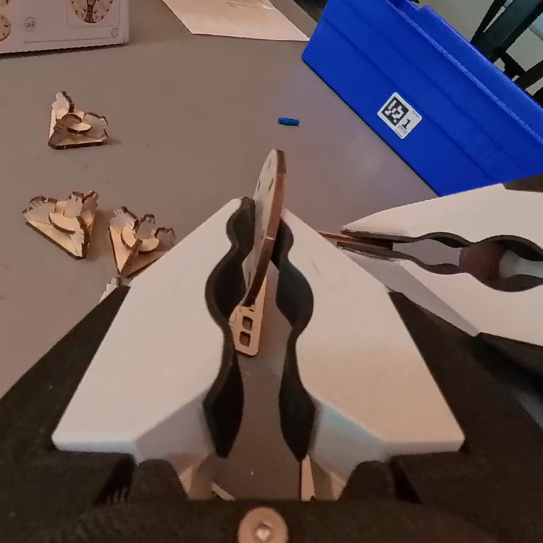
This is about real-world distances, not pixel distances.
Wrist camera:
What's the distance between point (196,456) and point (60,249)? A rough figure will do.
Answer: 6 inches.
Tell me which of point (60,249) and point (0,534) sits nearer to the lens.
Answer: Point (0,534).
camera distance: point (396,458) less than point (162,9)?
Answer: Yes.
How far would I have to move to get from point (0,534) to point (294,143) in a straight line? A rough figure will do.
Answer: 13 inches.
